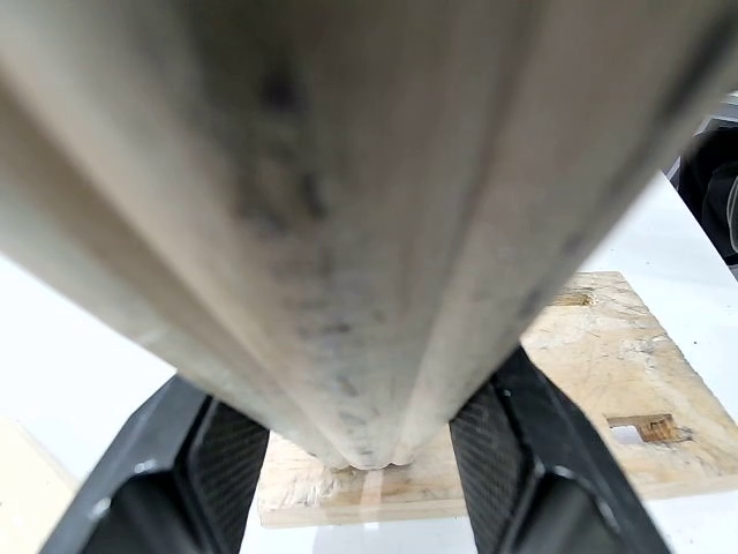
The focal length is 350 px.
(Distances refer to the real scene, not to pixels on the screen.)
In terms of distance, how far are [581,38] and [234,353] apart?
5.5 cm

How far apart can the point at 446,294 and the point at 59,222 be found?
4.4 cm

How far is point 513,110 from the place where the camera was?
3.2 cm

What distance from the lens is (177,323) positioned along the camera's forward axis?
47 millimetres

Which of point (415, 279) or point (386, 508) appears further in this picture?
point (386, 508)

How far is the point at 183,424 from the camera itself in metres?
0.058

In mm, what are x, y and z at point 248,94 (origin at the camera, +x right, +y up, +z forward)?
(-11, 19, 32)

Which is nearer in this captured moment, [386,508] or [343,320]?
[343,320]

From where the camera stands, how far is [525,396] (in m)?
0.061

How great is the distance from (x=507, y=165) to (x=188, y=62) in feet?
0.103

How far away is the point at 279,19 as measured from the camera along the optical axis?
0.030 metres

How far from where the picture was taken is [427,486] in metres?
0.111

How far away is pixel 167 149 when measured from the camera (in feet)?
0.112

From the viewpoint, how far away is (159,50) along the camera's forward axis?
31 mm

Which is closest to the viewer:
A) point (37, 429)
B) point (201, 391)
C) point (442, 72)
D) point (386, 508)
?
point (442, 72)

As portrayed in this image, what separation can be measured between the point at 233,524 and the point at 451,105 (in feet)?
0.257

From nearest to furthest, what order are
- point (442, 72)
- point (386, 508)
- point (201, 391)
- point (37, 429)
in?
point (442, 72)
point (201, 391)
point (386, 508)
point (37, 429)

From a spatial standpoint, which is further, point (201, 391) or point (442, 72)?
point (201, 391)

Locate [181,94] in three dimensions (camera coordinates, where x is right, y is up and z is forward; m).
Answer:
(-0.018, 0.019, 0.033)

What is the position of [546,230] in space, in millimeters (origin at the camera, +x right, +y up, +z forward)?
(20, 8, 40)

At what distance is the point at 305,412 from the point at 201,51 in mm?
56

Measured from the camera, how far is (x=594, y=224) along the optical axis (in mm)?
41

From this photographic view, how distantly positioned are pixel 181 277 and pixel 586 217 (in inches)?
1.91
